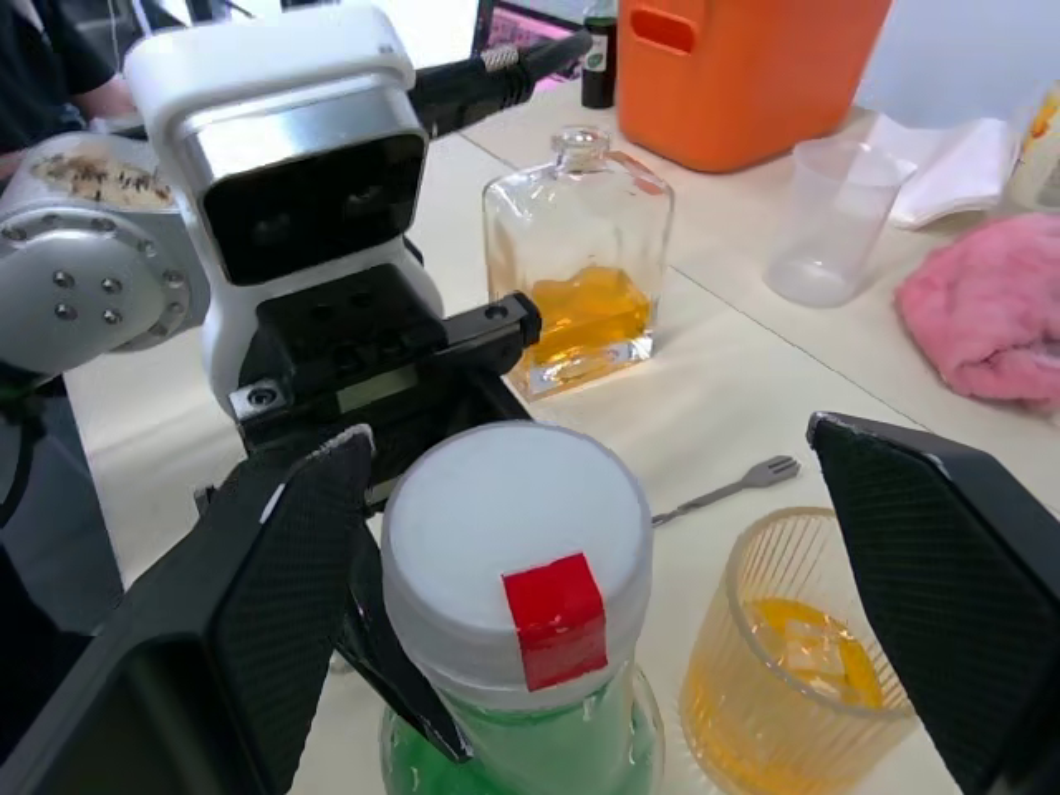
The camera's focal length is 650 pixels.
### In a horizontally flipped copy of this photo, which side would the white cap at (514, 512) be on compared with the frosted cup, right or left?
right

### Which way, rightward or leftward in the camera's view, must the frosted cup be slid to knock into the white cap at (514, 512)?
leftward

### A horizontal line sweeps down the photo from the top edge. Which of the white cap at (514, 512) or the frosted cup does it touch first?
the frosted cup

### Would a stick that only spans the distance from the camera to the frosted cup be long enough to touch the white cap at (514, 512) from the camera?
yes

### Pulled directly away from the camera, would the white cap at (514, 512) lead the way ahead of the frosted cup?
no

